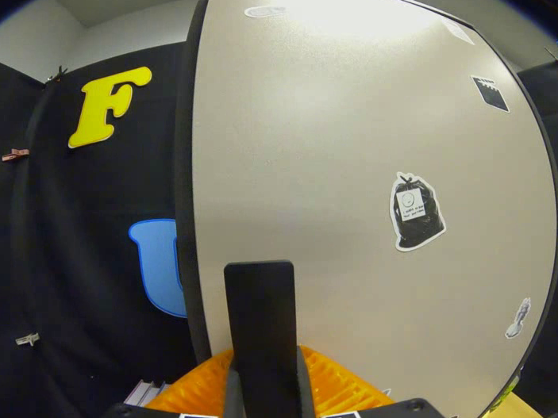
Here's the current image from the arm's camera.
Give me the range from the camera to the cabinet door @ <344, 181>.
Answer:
About 6.4 in
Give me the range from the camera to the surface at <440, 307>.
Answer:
About 6.1 in
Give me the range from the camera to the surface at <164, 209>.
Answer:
About 22.5 in
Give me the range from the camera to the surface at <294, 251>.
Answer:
About 6.1 in
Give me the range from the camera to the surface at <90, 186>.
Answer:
About 22.5 in
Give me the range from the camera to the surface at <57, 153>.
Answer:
About 22.5 in
